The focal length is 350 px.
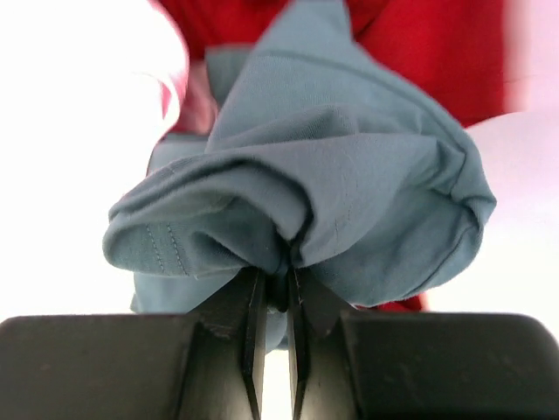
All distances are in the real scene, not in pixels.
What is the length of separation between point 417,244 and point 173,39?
0.572 feet

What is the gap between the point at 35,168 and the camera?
0.859 ft

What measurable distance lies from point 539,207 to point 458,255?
0.175m

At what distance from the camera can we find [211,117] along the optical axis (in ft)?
0.752

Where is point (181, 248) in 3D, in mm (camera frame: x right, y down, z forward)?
(-31, 13, 112)

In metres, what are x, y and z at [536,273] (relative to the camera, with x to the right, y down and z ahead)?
(0.204, 0.051, 0.267)

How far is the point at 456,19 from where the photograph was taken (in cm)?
22.3

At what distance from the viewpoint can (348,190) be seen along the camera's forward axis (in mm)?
109

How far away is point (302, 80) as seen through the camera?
0.441 feet

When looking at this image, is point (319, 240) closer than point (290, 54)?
Yes

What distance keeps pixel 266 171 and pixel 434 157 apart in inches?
2.88

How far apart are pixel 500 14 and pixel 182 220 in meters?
0.229

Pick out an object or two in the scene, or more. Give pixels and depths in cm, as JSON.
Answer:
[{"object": "dark red shirt", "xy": [419, 52], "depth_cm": 23.3}, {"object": "slate blue-grey shirt", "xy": [349, 193], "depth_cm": 10.9}]

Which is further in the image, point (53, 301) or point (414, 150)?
point (53, 301)

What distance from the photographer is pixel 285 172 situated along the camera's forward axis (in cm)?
10.2

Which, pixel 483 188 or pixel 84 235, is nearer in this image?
pixel 483 188

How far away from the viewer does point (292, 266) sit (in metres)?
0.119

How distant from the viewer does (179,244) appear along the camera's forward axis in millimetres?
112
